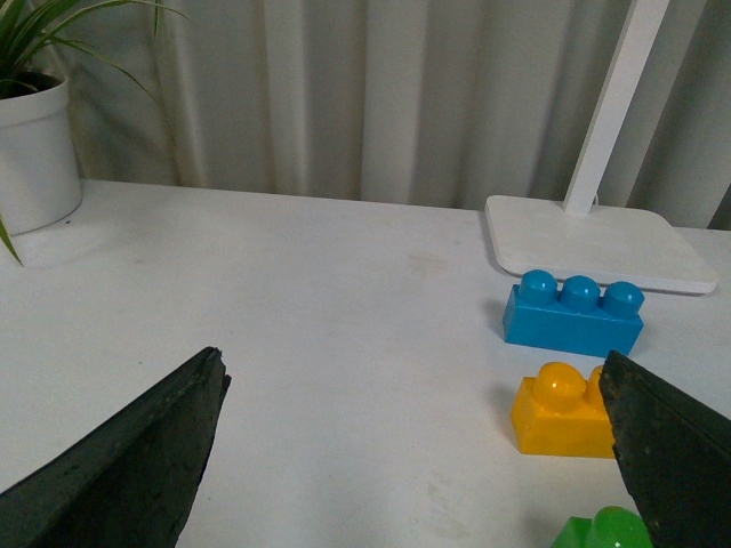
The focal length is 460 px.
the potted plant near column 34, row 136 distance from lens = 439 mm
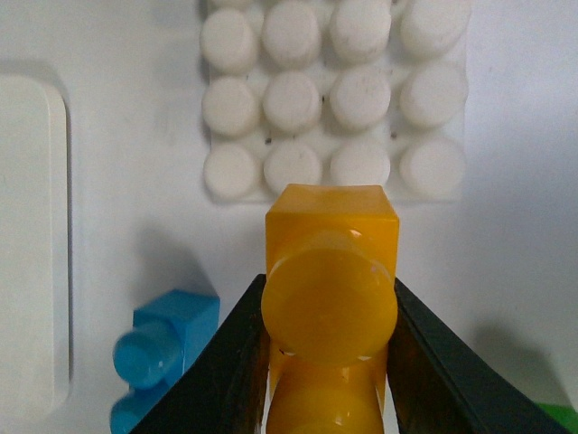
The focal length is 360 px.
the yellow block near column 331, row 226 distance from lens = 83 mm
